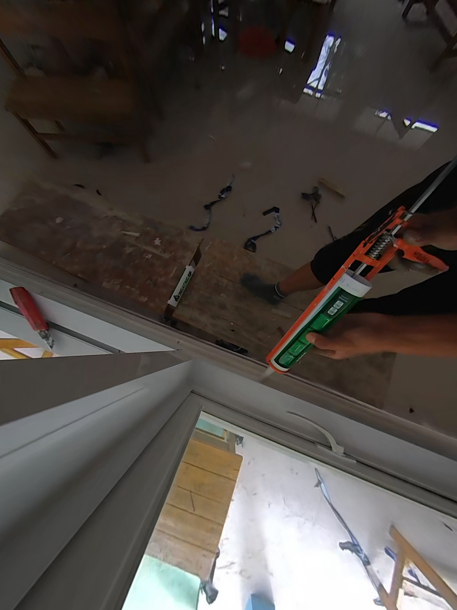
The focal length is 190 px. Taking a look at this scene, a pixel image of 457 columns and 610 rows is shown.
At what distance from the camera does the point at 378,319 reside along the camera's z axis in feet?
0.962

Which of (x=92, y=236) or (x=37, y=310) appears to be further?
(x=92, y=236)

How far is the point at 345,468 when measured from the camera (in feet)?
1.080

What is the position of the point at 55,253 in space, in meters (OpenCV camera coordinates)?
(-0.862, -0.257, 0.957)

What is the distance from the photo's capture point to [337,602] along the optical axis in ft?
4.019

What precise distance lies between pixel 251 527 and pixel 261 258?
6.563ft

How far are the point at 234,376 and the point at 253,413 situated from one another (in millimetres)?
78

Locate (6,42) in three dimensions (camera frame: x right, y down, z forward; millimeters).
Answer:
(-1523, -1800, 1320)

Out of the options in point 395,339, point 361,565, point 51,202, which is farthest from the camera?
point 361,565

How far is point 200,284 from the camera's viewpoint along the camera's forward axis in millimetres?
984

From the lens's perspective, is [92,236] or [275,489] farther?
[275,489]

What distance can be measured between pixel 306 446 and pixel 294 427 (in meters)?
0.034

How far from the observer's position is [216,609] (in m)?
1.205

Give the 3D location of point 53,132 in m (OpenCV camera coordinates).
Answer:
(-1.395, -1.376, 1.534)

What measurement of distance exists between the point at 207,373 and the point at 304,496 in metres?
1.648

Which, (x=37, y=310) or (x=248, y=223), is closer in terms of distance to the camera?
(x=37, y=310)

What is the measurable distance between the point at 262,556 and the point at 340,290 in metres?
1.935

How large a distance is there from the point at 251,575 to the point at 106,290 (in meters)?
1.986

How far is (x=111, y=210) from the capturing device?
3.375 ft

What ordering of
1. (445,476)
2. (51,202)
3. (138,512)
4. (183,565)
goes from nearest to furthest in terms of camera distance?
(138,512) → (445,476) → (183,565) → (51,202)

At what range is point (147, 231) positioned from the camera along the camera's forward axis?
1011mm

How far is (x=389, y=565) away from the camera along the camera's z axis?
4.017 ft

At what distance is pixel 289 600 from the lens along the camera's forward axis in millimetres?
1230
